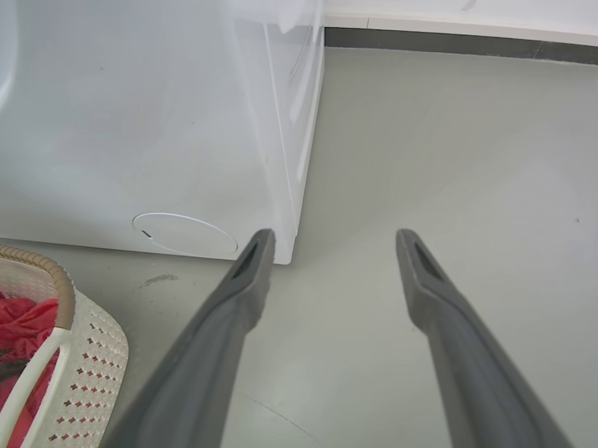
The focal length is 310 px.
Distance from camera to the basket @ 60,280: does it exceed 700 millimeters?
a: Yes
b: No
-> b
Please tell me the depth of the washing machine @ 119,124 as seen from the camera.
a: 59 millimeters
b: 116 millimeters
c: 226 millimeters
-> c
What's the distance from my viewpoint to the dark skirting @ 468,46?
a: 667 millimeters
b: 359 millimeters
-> a
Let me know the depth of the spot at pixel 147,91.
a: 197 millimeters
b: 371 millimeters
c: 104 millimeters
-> a
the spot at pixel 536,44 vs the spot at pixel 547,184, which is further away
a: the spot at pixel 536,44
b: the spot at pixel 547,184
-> a
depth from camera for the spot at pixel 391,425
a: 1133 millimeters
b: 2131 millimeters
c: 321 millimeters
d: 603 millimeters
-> c
